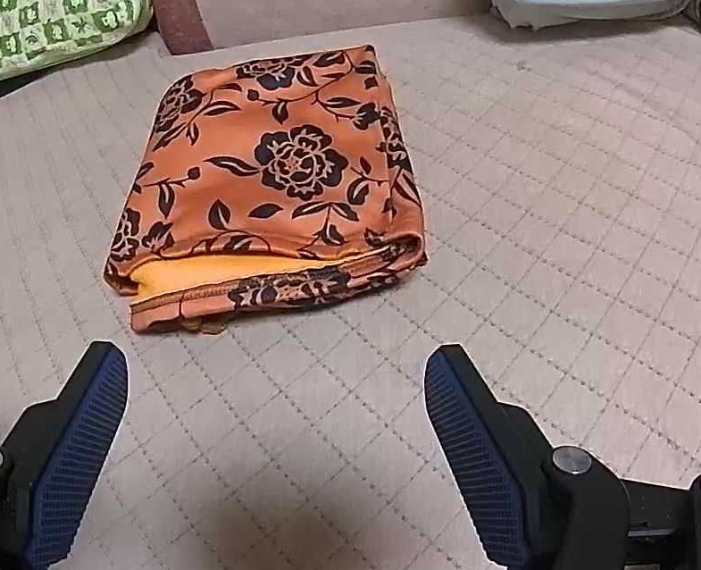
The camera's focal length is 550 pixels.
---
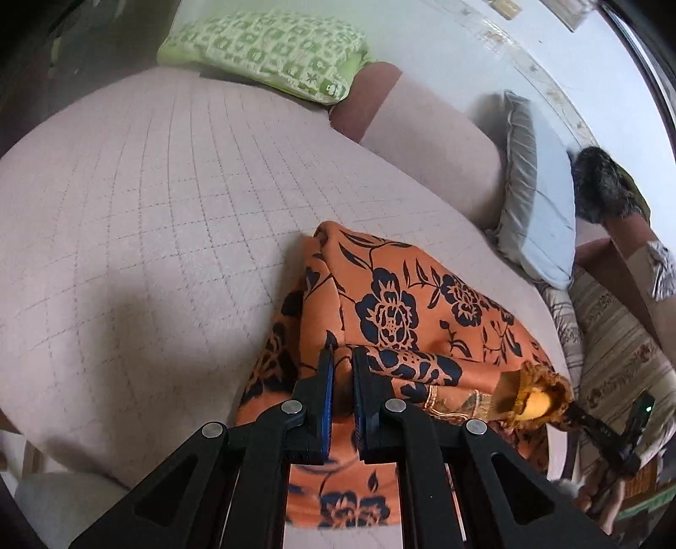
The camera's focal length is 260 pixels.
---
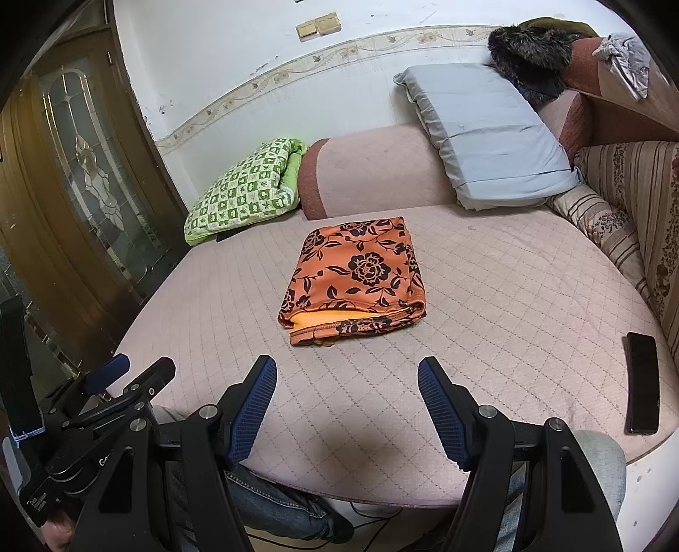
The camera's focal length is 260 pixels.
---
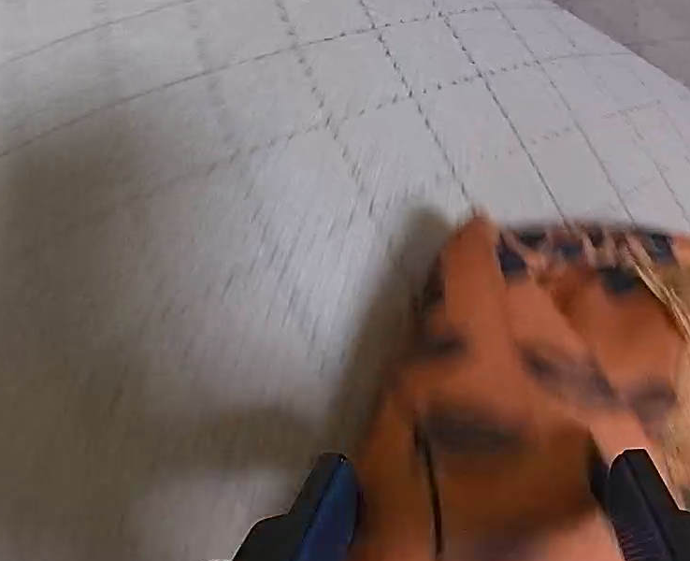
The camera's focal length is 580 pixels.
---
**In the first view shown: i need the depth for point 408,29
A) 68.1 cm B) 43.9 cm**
A

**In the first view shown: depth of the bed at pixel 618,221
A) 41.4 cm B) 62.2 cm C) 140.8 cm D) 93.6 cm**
A

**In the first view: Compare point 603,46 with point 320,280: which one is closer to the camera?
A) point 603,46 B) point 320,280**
B

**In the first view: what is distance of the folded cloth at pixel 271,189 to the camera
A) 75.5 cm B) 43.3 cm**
B

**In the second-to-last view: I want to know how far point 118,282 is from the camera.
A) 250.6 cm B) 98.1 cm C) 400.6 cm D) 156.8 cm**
B

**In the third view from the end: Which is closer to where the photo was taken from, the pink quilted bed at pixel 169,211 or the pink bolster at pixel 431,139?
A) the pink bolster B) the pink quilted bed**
B

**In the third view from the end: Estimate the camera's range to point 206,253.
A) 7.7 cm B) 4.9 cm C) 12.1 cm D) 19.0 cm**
D

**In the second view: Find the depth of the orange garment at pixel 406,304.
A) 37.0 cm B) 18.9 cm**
B

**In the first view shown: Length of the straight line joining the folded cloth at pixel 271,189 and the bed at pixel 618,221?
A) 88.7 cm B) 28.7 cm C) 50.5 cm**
B

